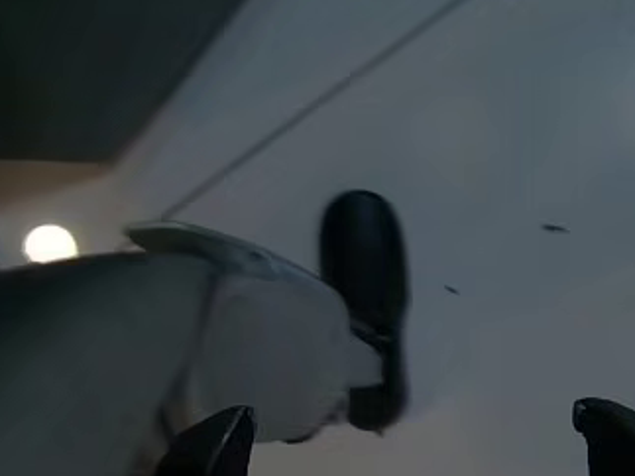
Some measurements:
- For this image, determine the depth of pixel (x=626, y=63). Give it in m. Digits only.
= 0.598
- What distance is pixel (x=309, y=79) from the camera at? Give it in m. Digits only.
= 0.646
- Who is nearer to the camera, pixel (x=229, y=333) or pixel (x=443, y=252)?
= pixel (x=229, y=333)
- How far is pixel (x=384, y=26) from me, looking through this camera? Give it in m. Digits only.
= 0.629
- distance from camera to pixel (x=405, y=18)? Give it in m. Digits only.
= 0.625
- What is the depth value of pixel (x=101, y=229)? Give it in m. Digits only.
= 0.701
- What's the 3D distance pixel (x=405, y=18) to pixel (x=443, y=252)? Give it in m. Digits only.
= 0.185
